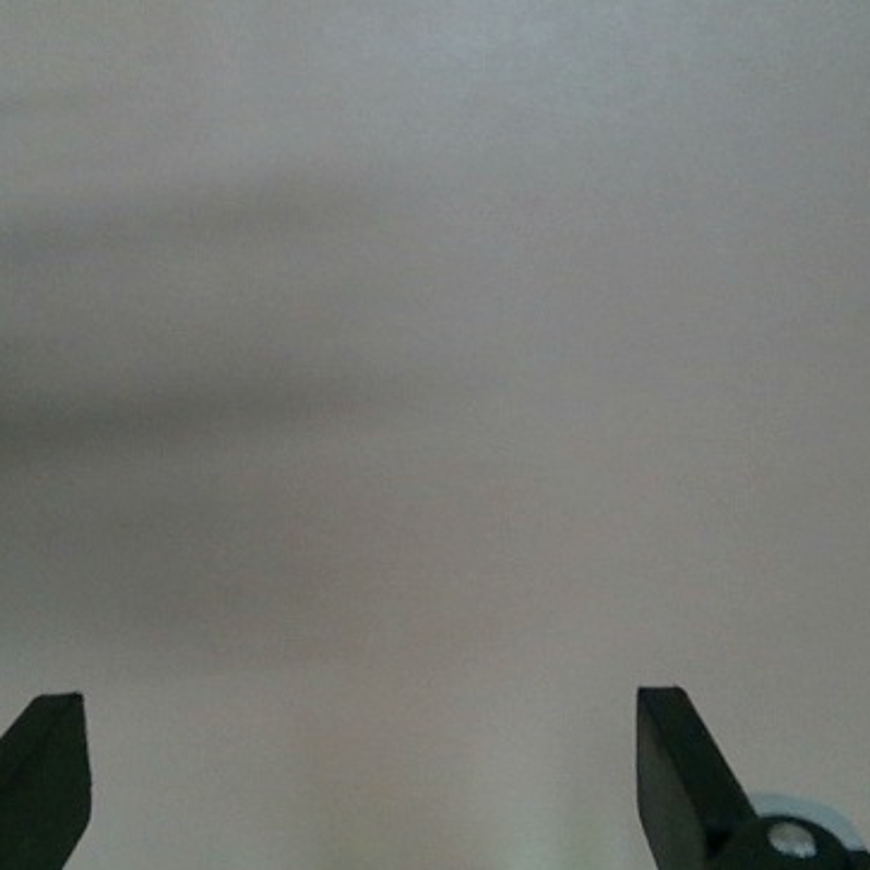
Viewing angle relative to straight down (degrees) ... 20°
